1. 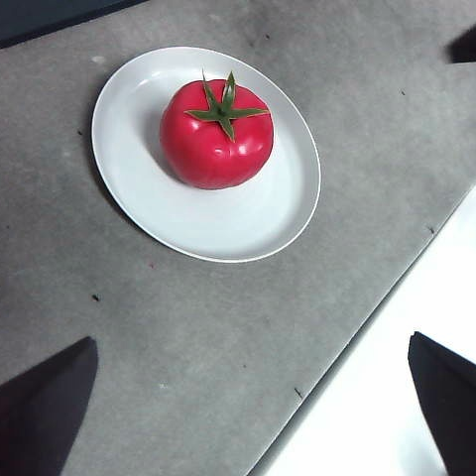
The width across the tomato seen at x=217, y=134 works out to 8 cm.
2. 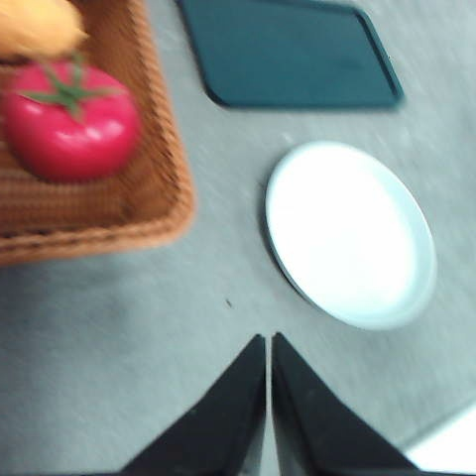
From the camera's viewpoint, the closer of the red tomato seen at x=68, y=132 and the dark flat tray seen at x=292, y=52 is the red tomato.
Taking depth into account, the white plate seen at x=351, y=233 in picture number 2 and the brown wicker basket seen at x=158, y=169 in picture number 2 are 20 cm apart.
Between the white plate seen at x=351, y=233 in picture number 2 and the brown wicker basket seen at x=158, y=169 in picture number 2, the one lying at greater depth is the white plate.
